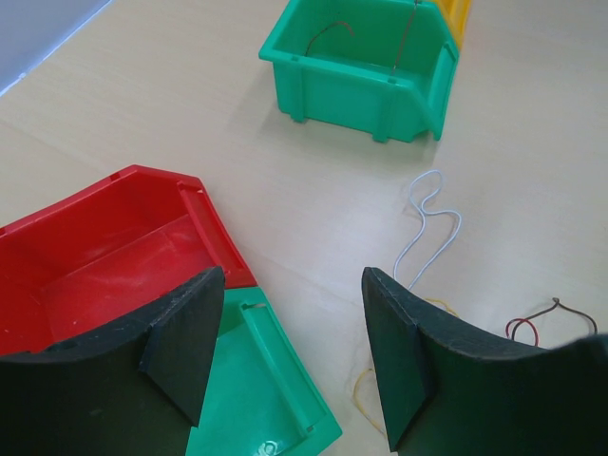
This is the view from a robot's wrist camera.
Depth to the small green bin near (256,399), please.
28.1 centimetres.
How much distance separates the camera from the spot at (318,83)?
34.3 centimetres.
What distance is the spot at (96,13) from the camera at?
49.5 centimetres.
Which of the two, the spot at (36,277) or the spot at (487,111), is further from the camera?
The spot at (487,111).
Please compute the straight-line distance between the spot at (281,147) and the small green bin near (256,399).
24.0 centimetres.
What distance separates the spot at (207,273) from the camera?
13.4 centimetres.
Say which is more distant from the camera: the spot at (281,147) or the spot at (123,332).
The spot at (281,147).
